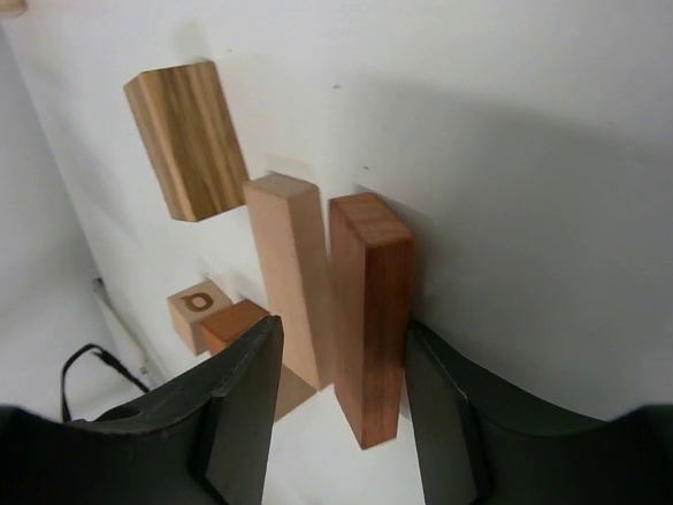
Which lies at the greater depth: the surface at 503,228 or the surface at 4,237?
The surface at 4,237.

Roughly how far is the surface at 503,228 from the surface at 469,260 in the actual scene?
1.5cm.

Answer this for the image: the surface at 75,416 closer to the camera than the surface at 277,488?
No.

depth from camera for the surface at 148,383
63.2cm.

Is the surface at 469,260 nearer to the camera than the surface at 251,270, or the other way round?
The surface at 469,260.

